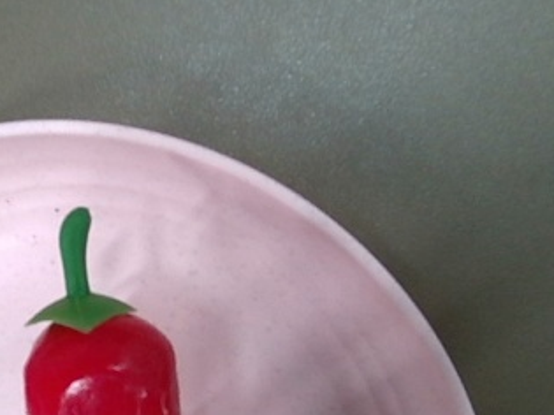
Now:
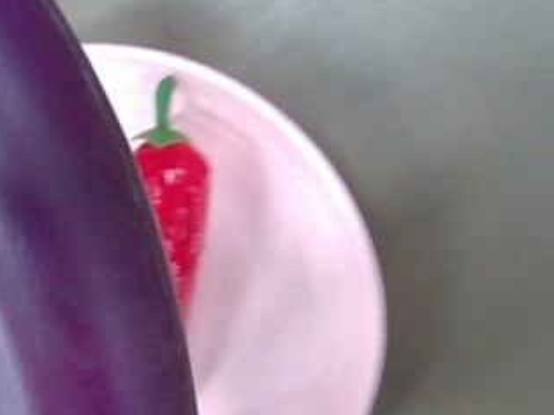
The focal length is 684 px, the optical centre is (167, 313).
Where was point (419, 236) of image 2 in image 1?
[518, 354]
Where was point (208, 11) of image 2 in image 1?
[177, 68]
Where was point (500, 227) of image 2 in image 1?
out of view
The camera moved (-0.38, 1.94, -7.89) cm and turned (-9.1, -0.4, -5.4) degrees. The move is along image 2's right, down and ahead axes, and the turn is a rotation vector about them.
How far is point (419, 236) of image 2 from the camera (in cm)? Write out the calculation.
In image 1: (518, 354)
Lens distortion: small
Without the rotation = (518, 354) rotated by (9.1, 0.4, 5.4) degrees = (523, 278)
Disparity in x = 523 - 419 = 104 px
Pixels from centre = 523 - 167 = 356 px
Depth = (focal length · move right - pixels from centre · move ahead) / disparity = (684 · (-0.38) - 356 · (-7.89)) / 104 = (-259.92 - (-2808.84)) / 104 = 2548.92 / 104 = 24.5 cm
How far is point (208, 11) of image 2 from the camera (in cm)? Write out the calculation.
In image 1: (177, 68)
Lens distortion: small
Without the rotation = (177, 68) rotated by (9.1, 0.4, 5.4) degrees = (213, -61)
Disparity in y = -61 - 11 = -72 px
Pixels from centre = -61 - 313 = -374 px
Depth = (focal length · move down - pixels from centre · move ahead) / disparity = (684 · 1.94 - (-374) · (-7.89)) / (-72) = (1326.96 - 2950.86) / (-72) = -1623.9 / (-72) = 22.6 cm
